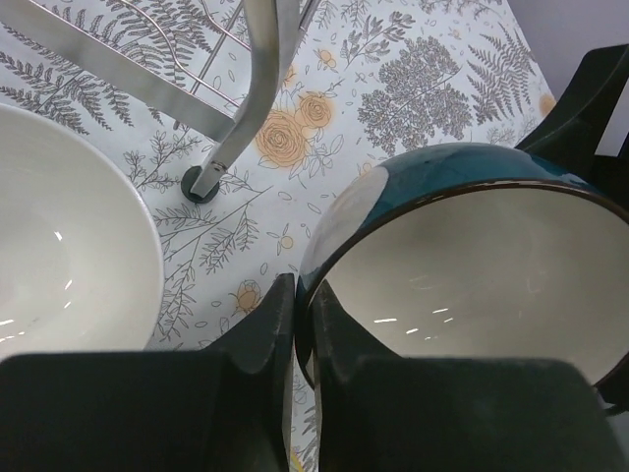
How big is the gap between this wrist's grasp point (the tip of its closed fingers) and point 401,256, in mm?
47

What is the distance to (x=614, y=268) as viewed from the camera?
127 millimetres

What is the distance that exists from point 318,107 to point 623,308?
0.24m

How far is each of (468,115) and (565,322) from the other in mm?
293

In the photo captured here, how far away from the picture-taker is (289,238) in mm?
274

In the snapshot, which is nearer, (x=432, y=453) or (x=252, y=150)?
(x=432, y=453)

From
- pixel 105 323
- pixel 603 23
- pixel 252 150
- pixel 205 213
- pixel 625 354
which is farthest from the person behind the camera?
pixel 603 23

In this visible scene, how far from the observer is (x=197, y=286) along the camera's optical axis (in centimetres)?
24.0

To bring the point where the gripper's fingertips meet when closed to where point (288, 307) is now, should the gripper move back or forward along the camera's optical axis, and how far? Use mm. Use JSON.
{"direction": "back", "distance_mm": 37}

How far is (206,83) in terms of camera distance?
26.3 centimetres

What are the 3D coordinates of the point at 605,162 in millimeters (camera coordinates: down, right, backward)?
(-38, 148, -189)

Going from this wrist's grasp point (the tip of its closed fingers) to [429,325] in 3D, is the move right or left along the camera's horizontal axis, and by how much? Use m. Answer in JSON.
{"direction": "right", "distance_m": 0.055}

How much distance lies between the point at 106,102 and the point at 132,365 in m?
0.24

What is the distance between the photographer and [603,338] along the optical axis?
0.14 m

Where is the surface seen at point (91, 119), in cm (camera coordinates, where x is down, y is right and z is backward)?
(-7.1, -12.8, -22.7)

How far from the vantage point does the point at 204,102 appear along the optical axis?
0.18 m

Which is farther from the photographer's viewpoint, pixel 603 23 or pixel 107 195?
pixel 603 23

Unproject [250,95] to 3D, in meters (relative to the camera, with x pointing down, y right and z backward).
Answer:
(-0.050, -0.020, -0.133)

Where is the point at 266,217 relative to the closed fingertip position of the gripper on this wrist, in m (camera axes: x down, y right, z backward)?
(-0.033, -0.026, -0.119)

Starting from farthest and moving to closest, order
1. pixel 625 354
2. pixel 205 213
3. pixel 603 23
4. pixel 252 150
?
pixel 603 23
pixel 252 150
pixel 205 213
pixel 625 354

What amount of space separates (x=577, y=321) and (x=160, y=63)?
0.879ft

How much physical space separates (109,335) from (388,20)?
13.76 inches

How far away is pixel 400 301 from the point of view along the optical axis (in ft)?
0.54

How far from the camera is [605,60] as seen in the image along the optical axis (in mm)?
186

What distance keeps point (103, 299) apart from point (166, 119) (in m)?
0.13

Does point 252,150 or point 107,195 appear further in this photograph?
point 252,150

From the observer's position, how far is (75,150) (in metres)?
0.13
